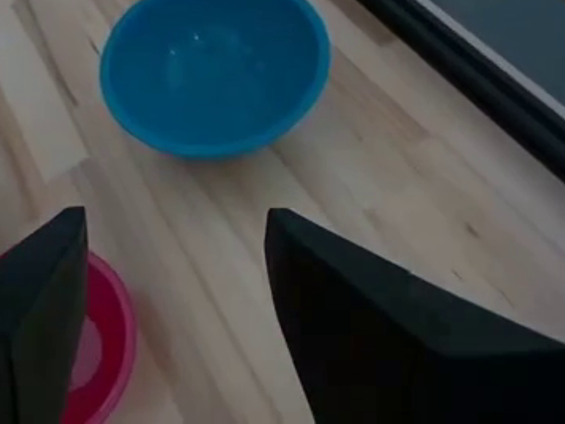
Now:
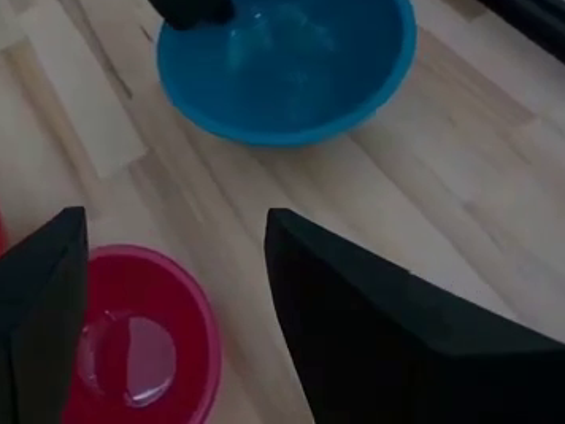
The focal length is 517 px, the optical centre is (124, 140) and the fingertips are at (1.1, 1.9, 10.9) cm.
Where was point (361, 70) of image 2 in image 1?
[281, 89]
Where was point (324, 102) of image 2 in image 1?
[250, 117]
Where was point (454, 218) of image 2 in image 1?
[355, 223]
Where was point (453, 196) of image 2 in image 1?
[356, 204]
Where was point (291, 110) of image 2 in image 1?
[221, 124]
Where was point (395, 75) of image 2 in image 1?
[311, 93]
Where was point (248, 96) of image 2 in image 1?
[184, 110]
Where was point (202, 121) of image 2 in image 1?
[140, 133]
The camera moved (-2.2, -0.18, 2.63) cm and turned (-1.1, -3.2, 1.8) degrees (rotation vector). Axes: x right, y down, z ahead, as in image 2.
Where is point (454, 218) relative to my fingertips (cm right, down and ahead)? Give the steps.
In image 1: (355, 223)
Lens distortion: small
Without the rotation = (355, 223) rotated by (1.1, 3.2, -1.8) degrees = (392, 207)
Disparity in x = 392 - 454 = -62 px
Pixels from centre = 392 - 124 = 268 px
Depth = (focal length · move right - pixels from centre · move ahead) / disparity = (517 · (-2.2) - 268 · 2.63) / (-62) = (-1137.4 - 704.84) / (-62) = -1842.24 / (-62) = 29.7 cm
Right of the camera ≈ 19.2 cm
Down from the camera ≈ 4.5 cm
From the fingertips = (right, down, depth) - fingertips = (19.2, 4.5, 29.7) - (1.1, 1.9, 10.9) = (18.1, 2.6, 18.8) cm
Between the fingers? no
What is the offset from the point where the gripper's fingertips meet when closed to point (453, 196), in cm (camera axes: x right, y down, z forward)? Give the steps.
In image 1: (356, 204)
Lens distortion: small
Without the rotation = (356, 204) rotated by (1.1, 3.2, -1.8) degrees = (393, 188)
Disparity in x = 393 - 453 = -60 px
Pixels from centre = 393 - 124 = 269 px
Depth = (focal length · move right - pixels from centre · move ahead) / disparity = (517 · (-2.2) - 269 · 2.63) / (-60) = (-1137.4 - 707.47) / (-60) = -1844.87 / (-60) = 30.7 cm
Right of the camera ≈ 19.7 cm
Down from the camera ≈ 3.4 cm
From the fingertips = (right, down, depth) - fingertips = (19.7, 3.4, 30.7) - (1.1, 1.9, 10.9) = (18.6, 1.5, 19.8) cm
Between the fingers? no
